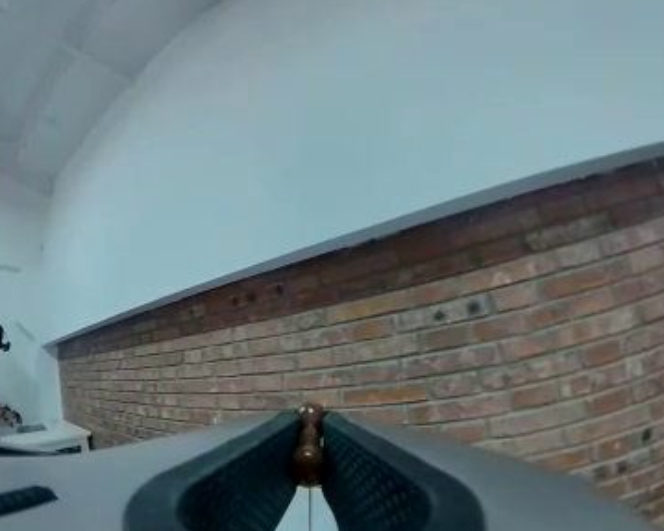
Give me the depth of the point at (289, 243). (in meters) about 0.700 m
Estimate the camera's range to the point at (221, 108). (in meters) about 0.933 m
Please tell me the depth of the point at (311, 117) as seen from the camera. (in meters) about 0.741 m
